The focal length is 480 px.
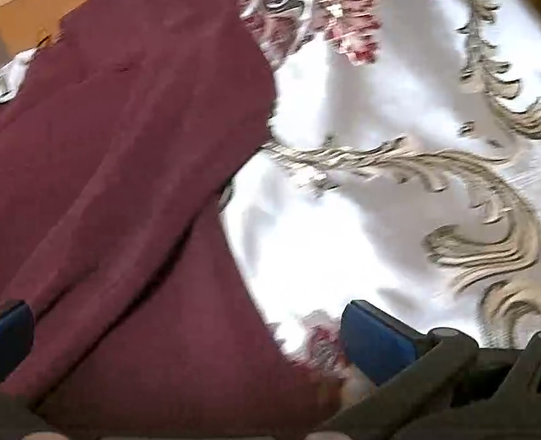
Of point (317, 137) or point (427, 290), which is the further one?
point (317, 137)

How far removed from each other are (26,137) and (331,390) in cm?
27.3

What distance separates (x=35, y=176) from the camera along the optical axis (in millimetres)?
290

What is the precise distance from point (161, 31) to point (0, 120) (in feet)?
0.577

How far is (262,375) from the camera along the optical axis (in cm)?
16.6

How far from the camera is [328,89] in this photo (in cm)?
25.5

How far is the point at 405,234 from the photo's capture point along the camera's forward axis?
19.1cm

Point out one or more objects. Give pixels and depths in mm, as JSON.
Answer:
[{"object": "bedspread", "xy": [474, 153], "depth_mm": 220}]

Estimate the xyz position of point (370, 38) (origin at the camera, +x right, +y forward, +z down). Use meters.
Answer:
(0.065, 0.283, -0.111)

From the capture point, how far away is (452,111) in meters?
0.245

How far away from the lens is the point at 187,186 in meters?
0.228

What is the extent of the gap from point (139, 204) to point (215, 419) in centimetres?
12.2

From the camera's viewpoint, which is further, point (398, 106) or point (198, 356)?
point (398, 106)

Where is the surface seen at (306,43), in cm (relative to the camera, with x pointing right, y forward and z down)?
(2.3, 27.1, -10.2)

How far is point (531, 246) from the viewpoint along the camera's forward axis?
0.169m

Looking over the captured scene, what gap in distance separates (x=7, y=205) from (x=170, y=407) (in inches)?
7.43

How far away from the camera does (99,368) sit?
7.81 inches

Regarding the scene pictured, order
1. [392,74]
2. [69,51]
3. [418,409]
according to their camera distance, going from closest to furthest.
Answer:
[418,409]
[392,74]
[69,51]
